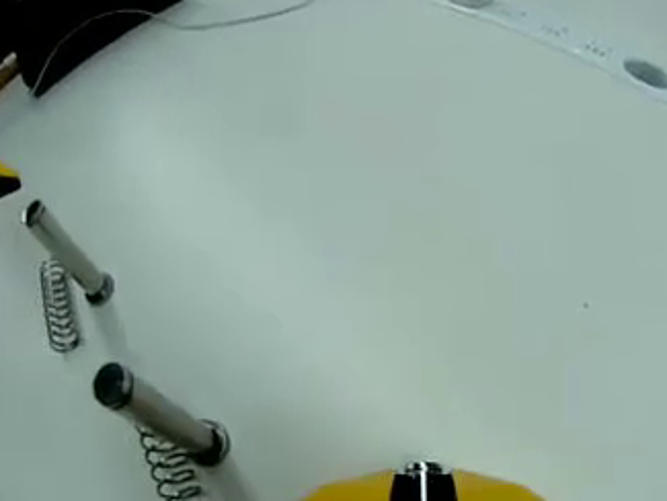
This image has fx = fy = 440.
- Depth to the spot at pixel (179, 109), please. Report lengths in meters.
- 0.280 meters
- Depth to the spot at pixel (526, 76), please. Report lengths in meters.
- 0.244 meters
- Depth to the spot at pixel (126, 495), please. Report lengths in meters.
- 0.129 meters
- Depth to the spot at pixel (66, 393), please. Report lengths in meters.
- 0.160 meters
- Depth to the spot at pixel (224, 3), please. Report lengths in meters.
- 0.426 meters
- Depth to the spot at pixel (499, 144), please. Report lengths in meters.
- 0.205 meters
